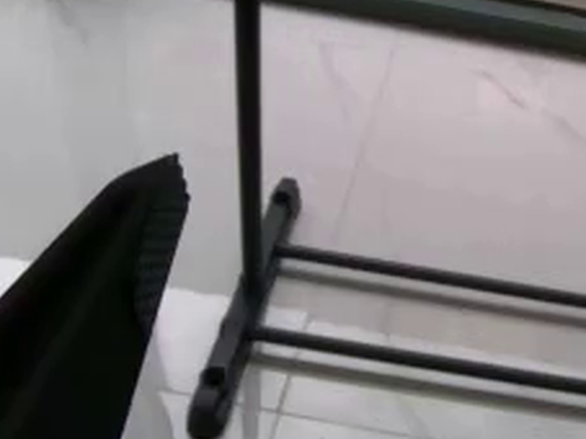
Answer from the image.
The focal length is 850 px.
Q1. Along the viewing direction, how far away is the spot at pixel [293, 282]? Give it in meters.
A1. 1.059m

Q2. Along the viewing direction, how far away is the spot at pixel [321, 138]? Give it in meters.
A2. 1.250m

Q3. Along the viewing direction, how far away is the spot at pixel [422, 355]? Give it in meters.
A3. 0.964m

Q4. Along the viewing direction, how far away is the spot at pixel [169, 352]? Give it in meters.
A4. 0.964m

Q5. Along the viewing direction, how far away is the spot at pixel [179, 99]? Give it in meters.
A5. 1.297m

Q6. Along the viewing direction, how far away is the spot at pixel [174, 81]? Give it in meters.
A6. 1.328m

